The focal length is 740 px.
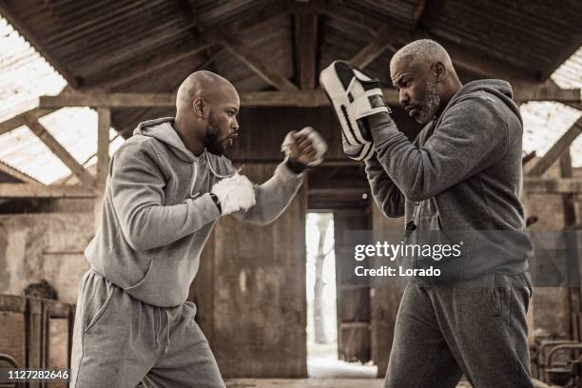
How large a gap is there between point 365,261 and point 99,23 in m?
5.95

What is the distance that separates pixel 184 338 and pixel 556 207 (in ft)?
33.2

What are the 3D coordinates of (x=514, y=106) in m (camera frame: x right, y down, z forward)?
(0.82, -0.32, 2.69)

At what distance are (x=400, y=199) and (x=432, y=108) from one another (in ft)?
1.46

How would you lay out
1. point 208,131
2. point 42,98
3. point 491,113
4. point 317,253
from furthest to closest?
point 317,253
point 42,98
point 208,131
point 491,113

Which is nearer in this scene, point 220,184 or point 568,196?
point 220,184

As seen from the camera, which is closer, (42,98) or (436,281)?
(436,281)

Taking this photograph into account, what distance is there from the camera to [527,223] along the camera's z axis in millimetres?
9875

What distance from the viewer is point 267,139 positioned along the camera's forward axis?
1154cm

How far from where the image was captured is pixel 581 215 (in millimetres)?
12008

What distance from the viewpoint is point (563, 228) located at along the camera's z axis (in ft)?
38.0

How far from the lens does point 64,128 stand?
36.3ft

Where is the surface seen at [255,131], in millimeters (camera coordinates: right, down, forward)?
(-560, -978, 11570)

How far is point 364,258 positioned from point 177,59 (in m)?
6.97

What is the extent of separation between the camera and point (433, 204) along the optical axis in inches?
107

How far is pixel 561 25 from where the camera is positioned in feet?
25.8

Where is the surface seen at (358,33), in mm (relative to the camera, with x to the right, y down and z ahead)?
(923, -2206, 10148)

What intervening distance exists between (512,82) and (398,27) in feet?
5.20

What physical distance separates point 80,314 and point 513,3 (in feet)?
21.4

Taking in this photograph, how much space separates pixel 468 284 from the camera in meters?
2.54

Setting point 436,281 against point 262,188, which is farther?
point 262,188

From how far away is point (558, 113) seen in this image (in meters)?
10.9

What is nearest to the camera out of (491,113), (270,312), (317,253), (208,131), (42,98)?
(491,113)
